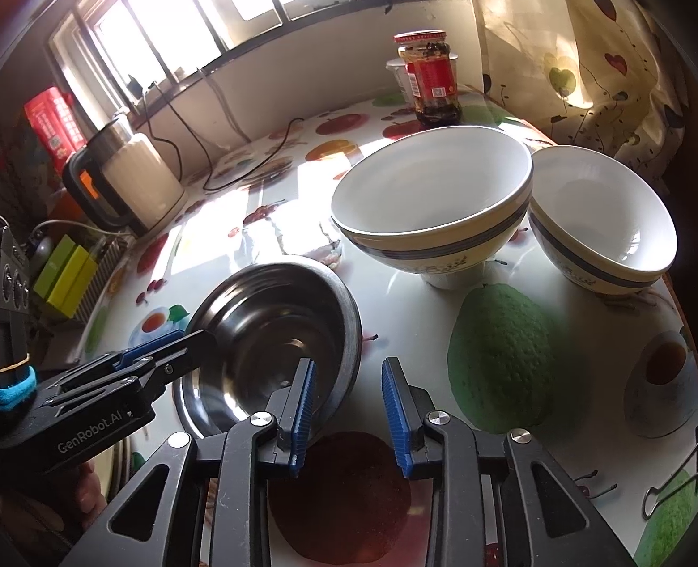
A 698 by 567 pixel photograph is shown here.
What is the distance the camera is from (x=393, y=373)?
9.9cm

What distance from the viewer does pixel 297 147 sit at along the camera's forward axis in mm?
400

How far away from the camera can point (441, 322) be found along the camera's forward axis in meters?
0.157

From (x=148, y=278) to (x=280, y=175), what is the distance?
244 millimetres

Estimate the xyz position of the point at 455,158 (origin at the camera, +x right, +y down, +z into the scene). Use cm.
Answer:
(6.7, -7.9, 15.1)

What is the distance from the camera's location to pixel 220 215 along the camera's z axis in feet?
1.119

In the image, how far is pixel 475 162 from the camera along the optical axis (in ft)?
0.466

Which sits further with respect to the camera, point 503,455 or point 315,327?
point 315,327

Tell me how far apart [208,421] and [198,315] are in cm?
7.2

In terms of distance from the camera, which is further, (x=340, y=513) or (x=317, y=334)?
(x=317, y=334)

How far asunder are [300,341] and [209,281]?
5.83 inches

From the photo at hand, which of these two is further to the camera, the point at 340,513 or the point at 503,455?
the point at 340,513

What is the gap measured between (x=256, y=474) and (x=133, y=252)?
55.2 cm

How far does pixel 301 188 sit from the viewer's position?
0.999 feet

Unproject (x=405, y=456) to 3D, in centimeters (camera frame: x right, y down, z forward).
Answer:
(1.6, 4.7, 6.3)

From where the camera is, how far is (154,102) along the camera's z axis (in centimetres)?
41.0

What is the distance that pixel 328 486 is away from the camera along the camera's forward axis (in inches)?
4.66

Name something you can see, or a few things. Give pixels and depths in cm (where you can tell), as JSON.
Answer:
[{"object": "larger white bowl", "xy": [436, 205], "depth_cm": 16.5}, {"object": "smaller white bowl", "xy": [602, 223]}, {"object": "binder clip", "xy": [673, 487]}]
